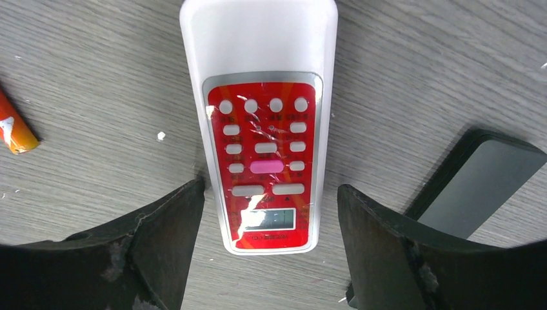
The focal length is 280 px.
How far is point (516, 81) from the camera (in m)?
0.122
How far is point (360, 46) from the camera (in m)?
0.112
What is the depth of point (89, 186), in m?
0.150
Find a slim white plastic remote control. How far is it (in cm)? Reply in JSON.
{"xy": [260, 42], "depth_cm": 9.7}
